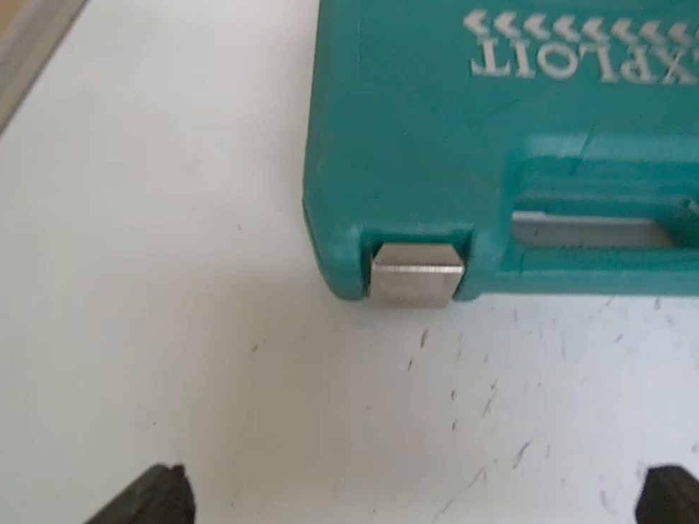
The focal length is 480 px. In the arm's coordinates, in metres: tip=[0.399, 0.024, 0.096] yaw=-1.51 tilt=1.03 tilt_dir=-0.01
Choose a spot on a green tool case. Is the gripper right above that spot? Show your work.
Green tool case: at (585, 129)
Where the gripper would land: (388, 510)
Gap right in the picture ≈ 0.068 m
Gap up in the picture ≈ 0.118 m
Picture right, in the arm's axes = (cos(yaw), sin(yaw)) = (cos(-1.51), sin(-1.51)) = (0.061, -0.998)
Picture up, in the arm's axes = (-sin(yaw), cos(yaw)) = (0.998, 0.061)
Move = gap right × picture right + gap up × picture up = 0.068 × (0.061, -0.998) + 0.118 × (0.998, 0.061) = (0.122, -0.061) m
New position = tip + move = (0.399, 0.024) + (0.122, -0.061) = (0.521, -0.037) m
Length of the move = √(0.122² + (-0.061)²) = 0.136 m
Lined up (within 0.02 m)? 0.136 ≥ 0.02, so no
